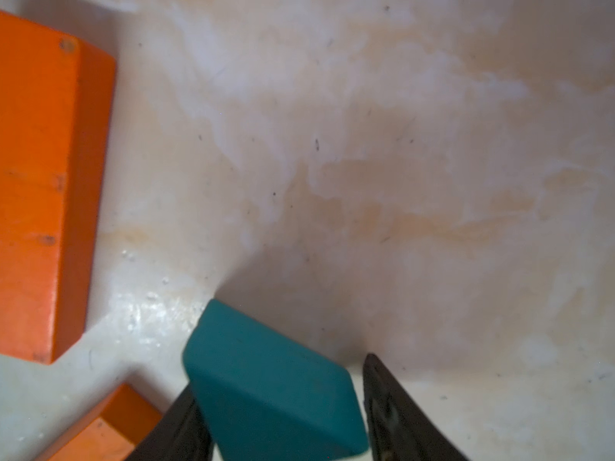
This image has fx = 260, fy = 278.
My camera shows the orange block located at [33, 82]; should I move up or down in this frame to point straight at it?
up

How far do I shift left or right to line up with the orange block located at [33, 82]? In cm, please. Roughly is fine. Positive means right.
-6

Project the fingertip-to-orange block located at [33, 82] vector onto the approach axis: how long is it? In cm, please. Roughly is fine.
1

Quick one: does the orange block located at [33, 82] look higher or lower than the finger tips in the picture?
higher

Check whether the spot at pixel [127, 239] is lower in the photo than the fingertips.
no

